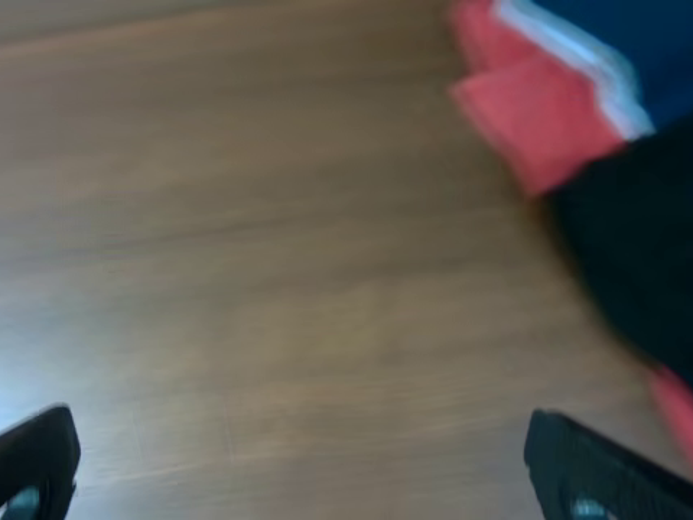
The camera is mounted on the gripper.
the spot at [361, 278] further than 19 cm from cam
Yes
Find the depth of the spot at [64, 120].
36.0 cm
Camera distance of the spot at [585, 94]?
34.9 cm
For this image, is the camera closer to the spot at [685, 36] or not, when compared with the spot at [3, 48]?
Yes
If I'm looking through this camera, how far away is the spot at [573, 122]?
34.6 cm
